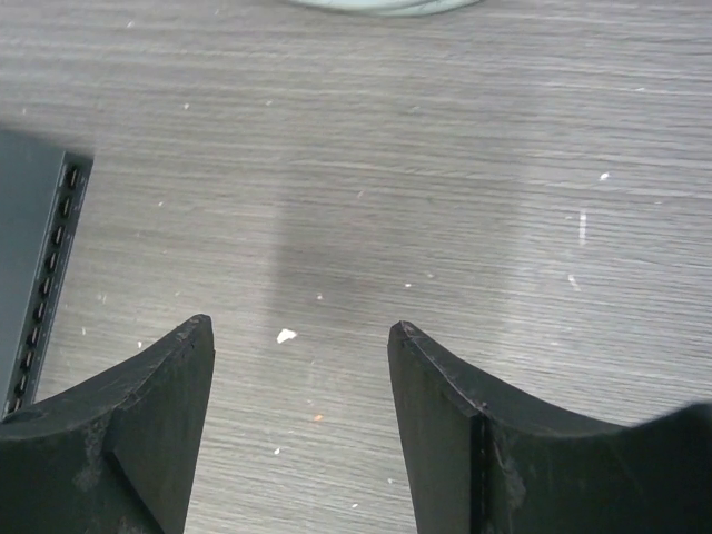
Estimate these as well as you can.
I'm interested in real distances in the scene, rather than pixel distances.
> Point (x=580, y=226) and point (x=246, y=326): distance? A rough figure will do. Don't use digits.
Seven inches.
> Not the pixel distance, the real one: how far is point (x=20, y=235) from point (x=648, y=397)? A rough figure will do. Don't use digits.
Thirteen inches.
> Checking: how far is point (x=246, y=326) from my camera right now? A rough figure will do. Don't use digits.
Ten inches.
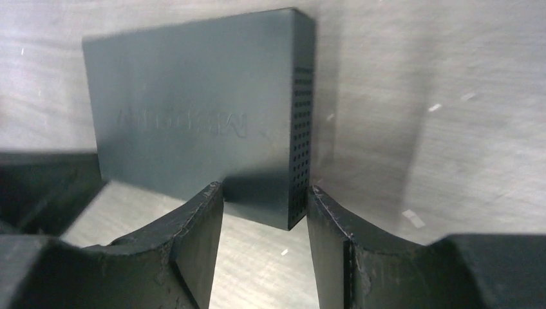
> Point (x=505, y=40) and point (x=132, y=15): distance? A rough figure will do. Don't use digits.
Eight inches.
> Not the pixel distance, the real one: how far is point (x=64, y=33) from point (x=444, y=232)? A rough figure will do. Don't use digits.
Twelve inches.
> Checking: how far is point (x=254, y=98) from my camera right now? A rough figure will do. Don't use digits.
Five inches.
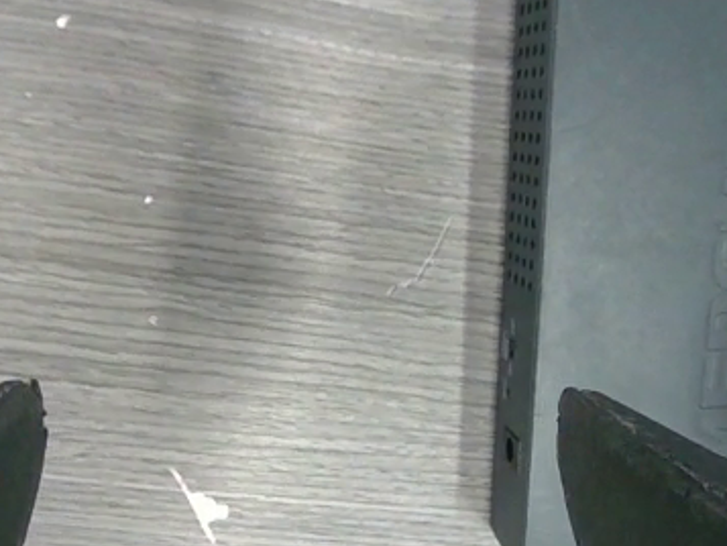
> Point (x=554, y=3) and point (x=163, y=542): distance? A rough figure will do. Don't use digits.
Six inches.
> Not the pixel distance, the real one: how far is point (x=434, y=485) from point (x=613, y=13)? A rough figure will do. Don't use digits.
Five inches.
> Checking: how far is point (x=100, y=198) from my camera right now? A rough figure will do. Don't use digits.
Eight inches.
